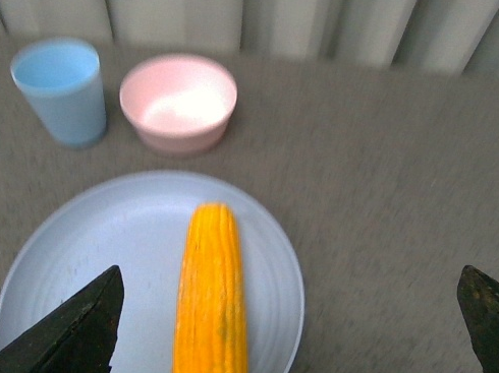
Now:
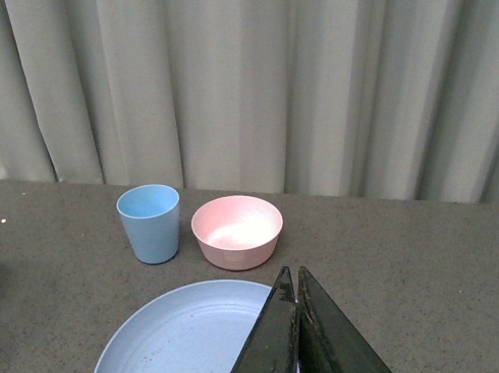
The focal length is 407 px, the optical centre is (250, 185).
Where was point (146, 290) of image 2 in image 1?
[67, 180]
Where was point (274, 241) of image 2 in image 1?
[226, 119]
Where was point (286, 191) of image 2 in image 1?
[243, 46]
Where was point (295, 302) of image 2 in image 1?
on the gripper
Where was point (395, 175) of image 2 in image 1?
[376, 34]
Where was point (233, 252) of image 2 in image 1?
[174, 135]
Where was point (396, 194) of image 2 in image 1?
[374, 57]
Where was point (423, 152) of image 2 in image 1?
[413, 7]
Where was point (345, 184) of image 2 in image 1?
[315, 43]
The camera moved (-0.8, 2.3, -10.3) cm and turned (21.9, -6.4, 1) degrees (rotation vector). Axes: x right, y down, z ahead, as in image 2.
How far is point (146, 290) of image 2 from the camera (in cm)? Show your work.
Same point in image 1: (67, 180)
Lens distortion: small
With the camera's turn undone = (67, 180) rotated by (-21.9, 6.4, -1) degrees = (110, 343)
Disparity in y = 343 - 290 = 53 px
Pixels from centre = 343 - 185 = 158 px
Depth = (focal length * move down - pixels from centre * move ahead) / disparity = (407 * 2.3 - 158 * (-10.3)) / 53 = (936.1 - (-1627.4)) / 53 = 2563.5 / 53 = 48.4 cm
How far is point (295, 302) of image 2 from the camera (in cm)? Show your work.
Same point in image 1: it moves with the camera, so can't triangulate
Depth ≈ 8.5 cm
